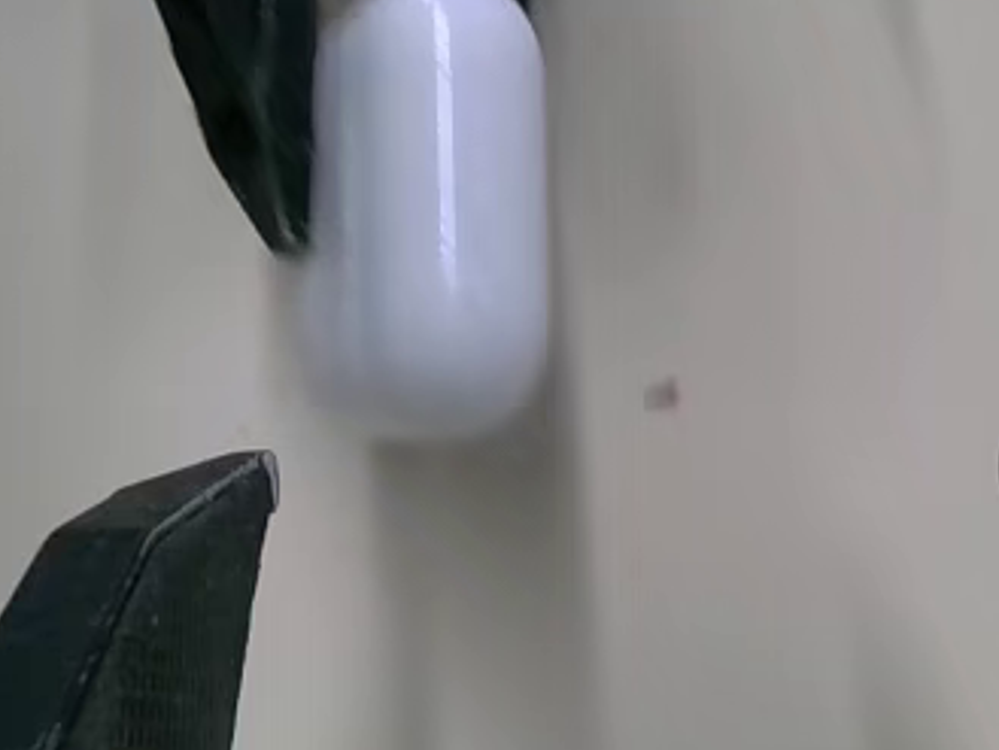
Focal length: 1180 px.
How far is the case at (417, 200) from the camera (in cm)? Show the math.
Physical span ≈ 2.8 cm
Endpoints: (314, 200), (548, 200)
Apparent span = 548 - 314 = 234 px
Depth = focal length · physical span / apparent span = 1180 · 2.8 / 234 = 14.1 cm
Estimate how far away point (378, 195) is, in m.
0.134
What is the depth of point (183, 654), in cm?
7.9
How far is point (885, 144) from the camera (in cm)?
24.4
